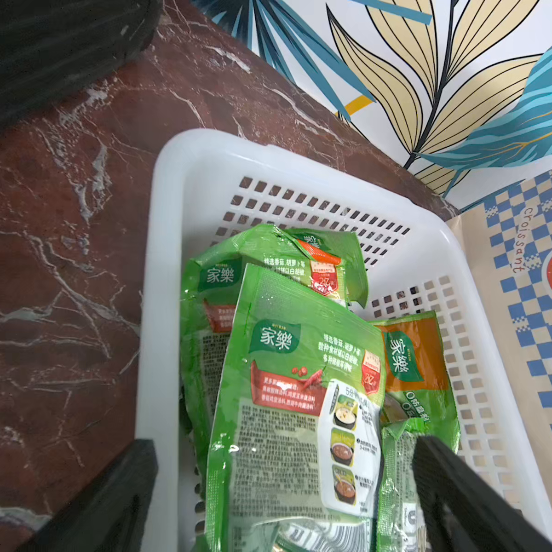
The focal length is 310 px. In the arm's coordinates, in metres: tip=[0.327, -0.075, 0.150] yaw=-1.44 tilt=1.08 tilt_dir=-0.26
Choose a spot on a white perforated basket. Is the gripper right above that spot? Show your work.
White perforated basket: pixel (227, 185)
Where the gripper would land: (208, 450)
Offset right in the image ≈ -0.008 m, after correcting for the viewing angle (in raw pixels, the point is right of the landing spot)
Offset up in the image ≈ 0.132 m
Image right, in the arm's axes = (cos(yaw), sin(yaw)) = (cos(-1.44), sin(-1.44)) = (0.130, -0.991)
Image up, in the arm's axes = (-sin(yaw), cos(yaw)) = (0.991, 0.130)
Move = offset right × image right + offset up × image up = -0.008 × (0.130, -0.991) + 0.132 × (0.991, 0.130) = (0.130, 0.025) m
New position = tip + move = (0.327, -0.075) + (0.130, 0.025) = (0.457, -0.050) m
Distance to move = √(0.130² + 0.025²) = 0.132 m
Lined up (within 0.02 m)? 0.132 ≥ 0.02, so no
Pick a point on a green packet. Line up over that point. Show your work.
Green packet: pixel (295, 441)
Where the gripper would land: (208, 450)
Offset right in the image ≈ 0.046 m
Offset up in the image ≈ 0.004 m
Image right, in the arm's axes = (cos(yaw), sin(yaw)) = (cos(-1.44), sin(-1.44)) = (0.130, -0.991)
Image up, in the arm's axes = (-sin(yaw), cos(yaw)) = (0.991, 0.130)
Move = offset right × image right + offset up × image up = 0.046 × (0.130, -0.991) + 0.004 × (0.991, 0.130) = (0.010, -0.045) m
New position = tip + move = (0.327, -0.075) + (0.010, -0.045) = (0.337, -0.120) m
Distance to move = √(0.010² + (-0.045)²) = 0.046 m
Lined up already (within 0.02 m)? 0.046 ≥ 0.02, so no
